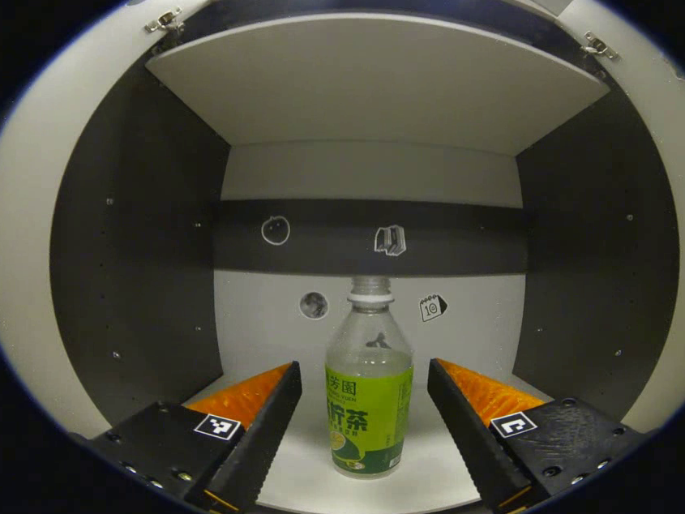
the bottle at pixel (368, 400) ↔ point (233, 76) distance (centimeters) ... 35
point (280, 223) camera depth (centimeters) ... 36
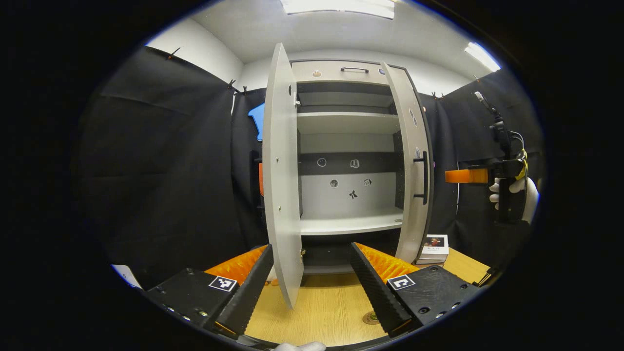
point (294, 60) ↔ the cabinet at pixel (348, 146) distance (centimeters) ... 54
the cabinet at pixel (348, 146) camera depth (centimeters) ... 75
